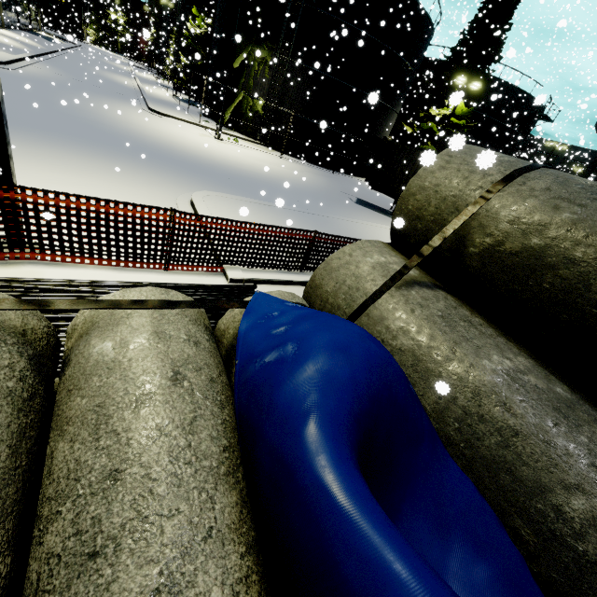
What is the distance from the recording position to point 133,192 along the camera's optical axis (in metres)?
8.53

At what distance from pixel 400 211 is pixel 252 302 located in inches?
130

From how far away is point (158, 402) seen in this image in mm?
1516

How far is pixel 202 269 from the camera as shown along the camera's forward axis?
6035mm

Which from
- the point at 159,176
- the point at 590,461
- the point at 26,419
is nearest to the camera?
the point at 26,419

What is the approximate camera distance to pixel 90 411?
147 centimetres

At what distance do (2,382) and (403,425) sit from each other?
2028 millimetres

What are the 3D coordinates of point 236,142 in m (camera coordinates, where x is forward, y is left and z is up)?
(21.41, 4.45, 11.20)

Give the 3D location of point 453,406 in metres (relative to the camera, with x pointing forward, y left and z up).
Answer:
(2.95, -1.53, -1.06)

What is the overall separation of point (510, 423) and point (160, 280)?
5.38 meters

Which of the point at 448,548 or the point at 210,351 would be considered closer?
the point at 448,548

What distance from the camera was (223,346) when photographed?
8.41ft

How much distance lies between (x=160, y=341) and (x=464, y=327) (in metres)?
3.16

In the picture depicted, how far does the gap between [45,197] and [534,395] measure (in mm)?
6495

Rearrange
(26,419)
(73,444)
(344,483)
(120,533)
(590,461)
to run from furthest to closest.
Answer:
(590,461) → (26,419) → (73,444) → (120,533) → (344,483)

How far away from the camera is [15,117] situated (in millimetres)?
10547

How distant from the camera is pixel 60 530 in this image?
1155mm

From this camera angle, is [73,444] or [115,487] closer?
[115,487]

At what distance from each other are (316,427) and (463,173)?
424 cm

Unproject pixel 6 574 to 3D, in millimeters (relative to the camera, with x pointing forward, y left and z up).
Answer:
(1161, 1138, -1072)

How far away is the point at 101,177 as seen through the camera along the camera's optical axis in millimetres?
8633

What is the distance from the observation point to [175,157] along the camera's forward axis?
43.3 ft
